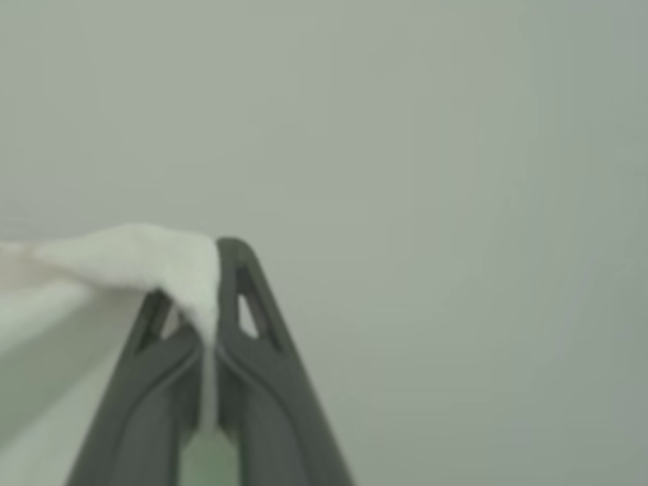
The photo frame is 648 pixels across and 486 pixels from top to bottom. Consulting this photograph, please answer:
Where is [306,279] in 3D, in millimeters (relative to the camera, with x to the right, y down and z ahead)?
(-13, 24, 417)

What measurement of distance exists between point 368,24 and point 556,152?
138mm

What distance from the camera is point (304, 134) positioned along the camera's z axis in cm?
39.1

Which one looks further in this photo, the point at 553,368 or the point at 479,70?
the point at 553,368

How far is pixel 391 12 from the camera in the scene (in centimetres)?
37.5

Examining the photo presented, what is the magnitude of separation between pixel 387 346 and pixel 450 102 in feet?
0.540

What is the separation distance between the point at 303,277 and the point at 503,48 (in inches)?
7.26

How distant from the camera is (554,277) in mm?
432

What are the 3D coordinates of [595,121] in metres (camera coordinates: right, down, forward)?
(0.160, -0.074, 0.406)

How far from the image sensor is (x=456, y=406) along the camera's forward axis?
1.496 feet

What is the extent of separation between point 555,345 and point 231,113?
0.265 m

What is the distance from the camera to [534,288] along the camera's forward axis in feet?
1.424

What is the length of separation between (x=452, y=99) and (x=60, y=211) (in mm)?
258

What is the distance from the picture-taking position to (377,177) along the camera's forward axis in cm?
40.2

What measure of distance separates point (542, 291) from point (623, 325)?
0.190 ft

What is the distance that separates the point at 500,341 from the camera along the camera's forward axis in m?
0.445

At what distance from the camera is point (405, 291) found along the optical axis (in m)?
0.427

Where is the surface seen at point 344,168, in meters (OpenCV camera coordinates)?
(0.012, -0.047, 0.399)

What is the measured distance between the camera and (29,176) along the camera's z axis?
37.9 cm
